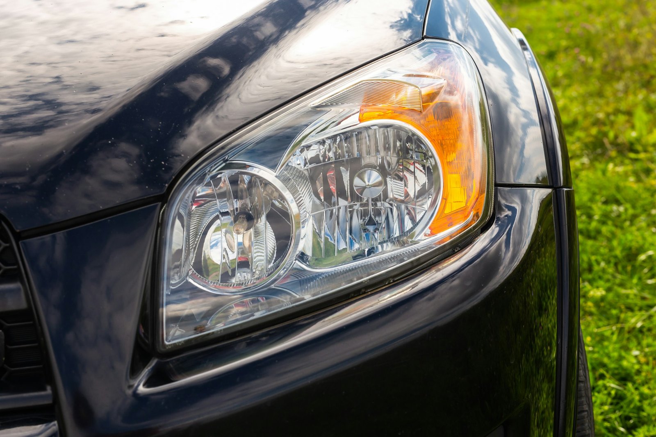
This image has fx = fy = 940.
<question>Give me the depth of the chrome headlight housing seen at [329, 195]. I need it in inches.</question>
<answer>46 in</answer>
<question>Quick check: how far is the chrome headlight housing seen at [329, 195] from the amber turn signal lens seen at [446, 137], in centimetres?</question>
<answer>17 cm</answer>
